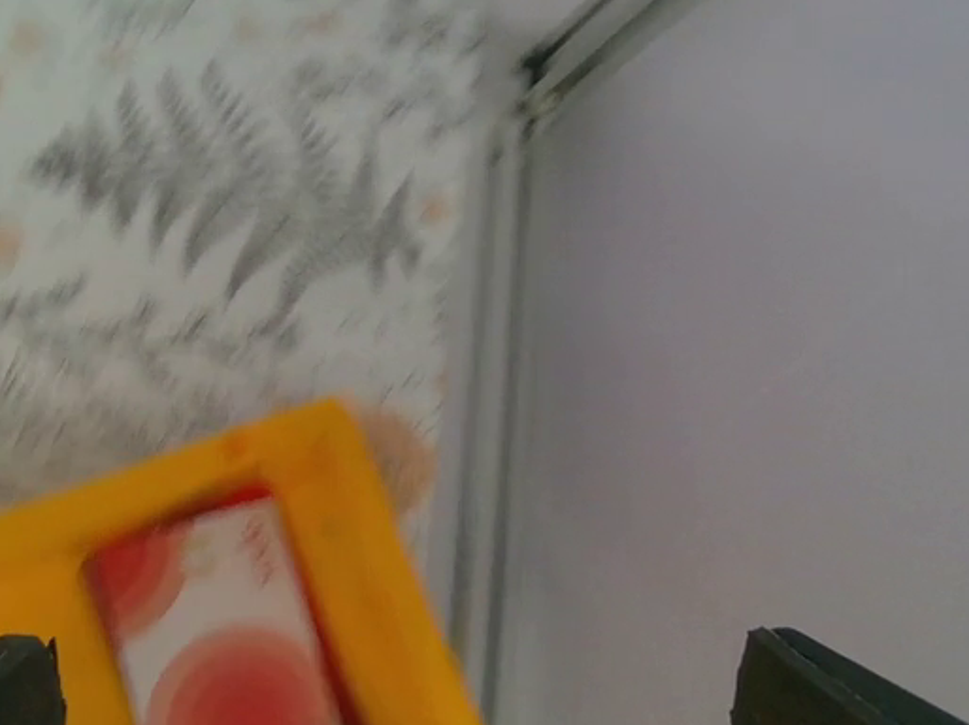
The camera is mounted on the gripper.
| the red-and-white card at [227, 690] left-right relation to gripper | left |
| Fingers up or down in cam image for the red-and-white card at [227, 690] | down |
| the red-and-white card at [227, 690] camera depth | 227 mm |
